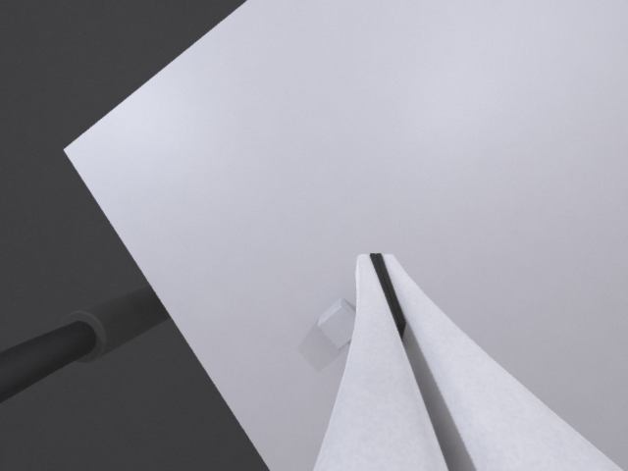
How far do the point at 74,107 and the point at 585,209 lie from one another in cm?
161.9

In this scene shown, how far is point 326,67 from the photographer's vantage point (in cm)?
43.3

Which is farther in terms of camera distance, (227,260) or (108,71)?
(108,71)

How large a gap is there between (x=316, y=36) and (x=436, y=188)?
0.940ft

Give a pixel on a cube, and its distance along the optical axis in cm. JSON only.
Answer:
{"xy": [338, 323], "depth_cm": 40.8}

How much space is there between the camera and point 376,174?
0.434m

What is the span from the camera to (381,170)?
433mm

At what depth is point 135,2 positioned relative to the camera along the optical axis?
1118mm

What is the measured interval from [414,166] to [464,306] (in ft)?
0.721

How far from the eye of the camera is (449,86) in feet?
1.363

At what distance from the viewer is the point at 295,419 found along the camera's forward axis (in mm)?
471

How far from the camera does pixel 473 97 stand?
0.413 metres

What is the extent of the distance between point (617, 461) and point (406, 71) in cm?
63.9

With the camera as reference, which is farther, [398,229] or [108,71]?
[108,71]

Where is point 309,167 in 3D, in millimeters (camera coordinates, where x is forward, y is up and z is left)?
(445, 104, 7)

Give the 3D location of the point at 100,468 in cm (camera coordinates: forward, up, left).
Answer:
(125.7, -100.6, 92.1)

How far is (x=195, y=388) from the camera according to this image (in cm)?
118.4

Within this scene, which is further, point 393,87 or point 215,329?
point 215,329
